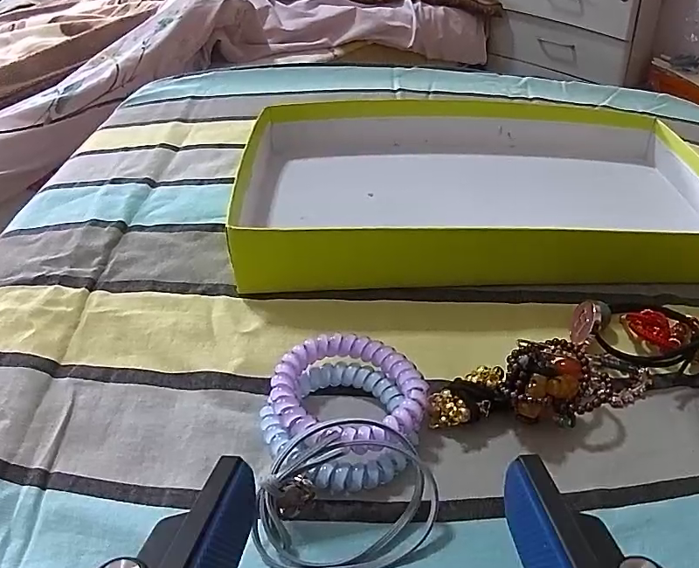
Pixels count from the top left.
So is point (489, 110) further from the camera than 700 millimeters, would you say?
no
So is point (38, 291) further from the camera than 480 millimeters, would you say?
no
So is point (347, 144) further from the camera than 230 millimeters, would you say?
yes
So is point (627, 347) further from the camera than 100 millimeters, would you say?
yes
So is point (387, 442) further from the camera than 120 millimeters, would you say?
yes
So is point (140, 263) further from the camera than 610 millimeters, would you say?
no
